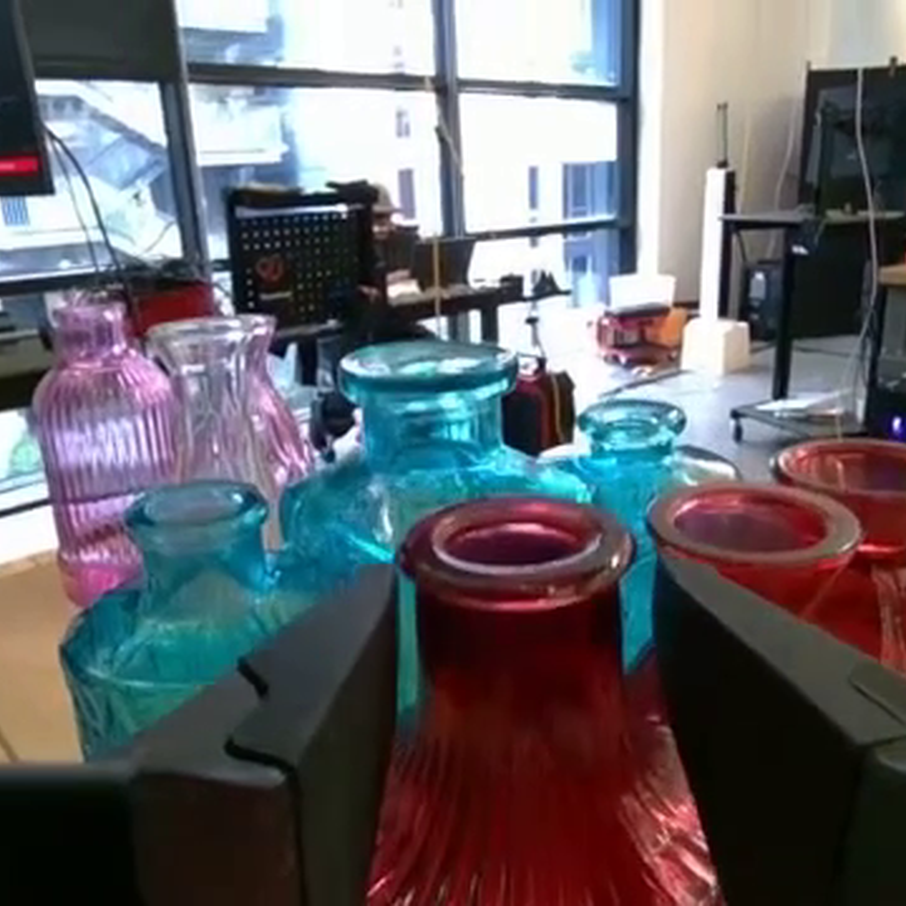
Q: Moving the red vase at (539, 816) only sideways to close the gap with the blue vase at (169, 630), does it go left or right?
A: Left
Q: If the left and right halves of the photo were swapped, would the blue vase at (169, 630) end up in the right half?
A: Yes
